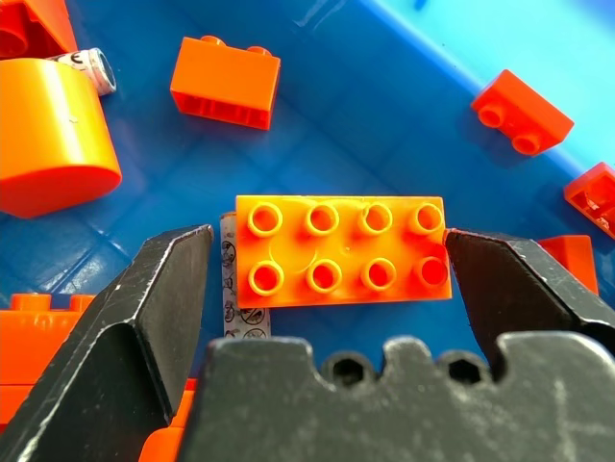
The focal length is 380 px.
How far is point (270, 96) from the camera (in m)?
0.115
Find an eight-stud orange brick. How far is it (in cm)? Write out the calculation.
Position in the image: (341, 263)
Edge pixels: (237, 252), (444, 245)
Apparent size = √((444 - 237)² + (252 - 245)²) = 207 px
Actual size ≈ 5.9 cm
Depth = focal length · actual size / apparent size = 380 · 5.9 / 207 = 10.8 cm
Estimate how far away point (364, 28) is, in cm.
13.9
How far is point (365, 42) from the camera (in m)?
0.139
